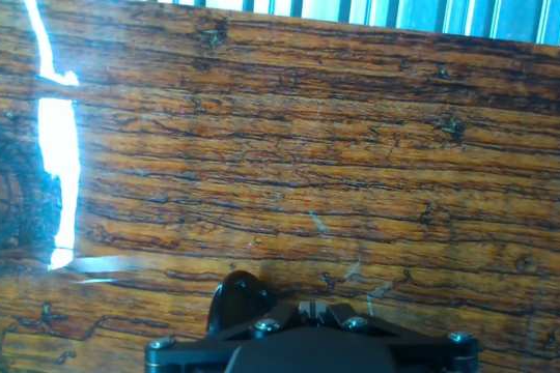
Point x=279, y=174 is 0.000 m above the work surface.
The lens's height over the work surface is 0.401 m.
